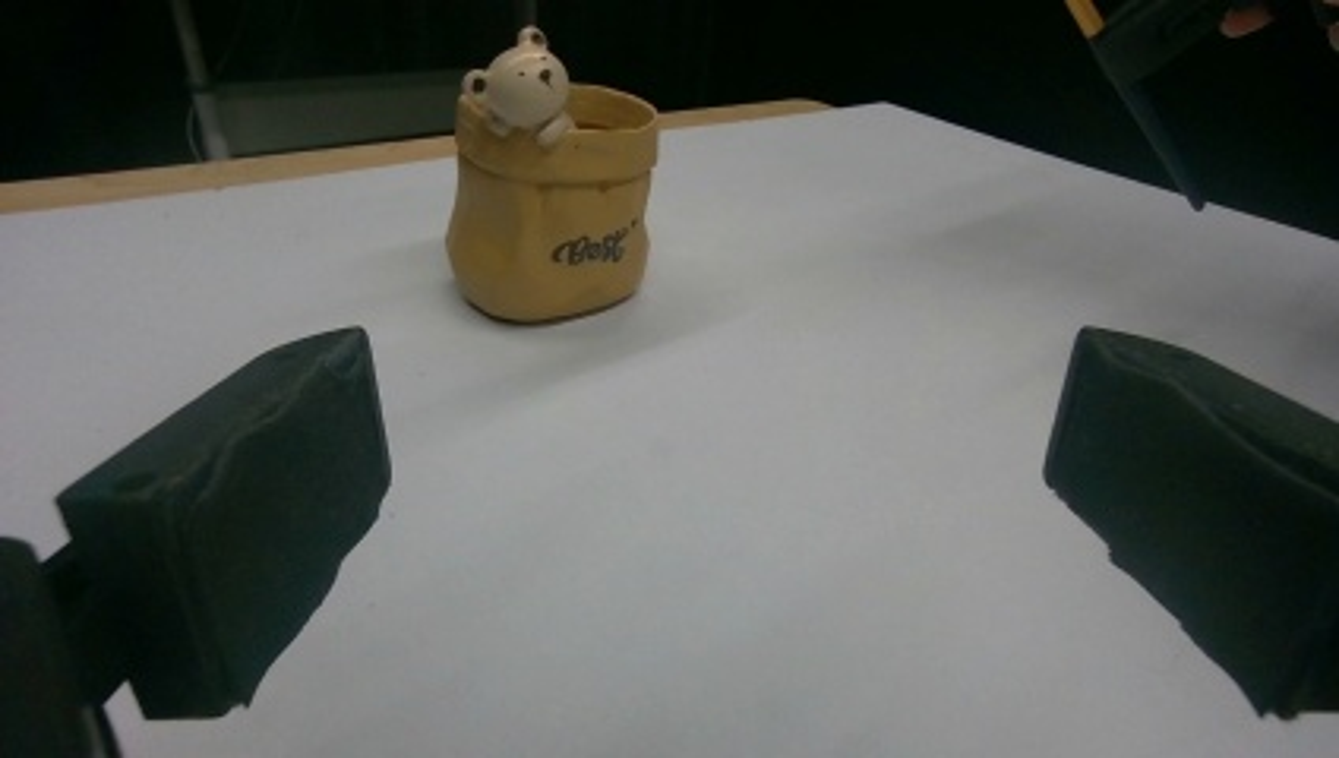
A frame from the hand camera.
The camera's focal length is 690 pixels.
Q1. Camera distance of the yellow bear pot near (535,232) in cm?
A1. 25.5

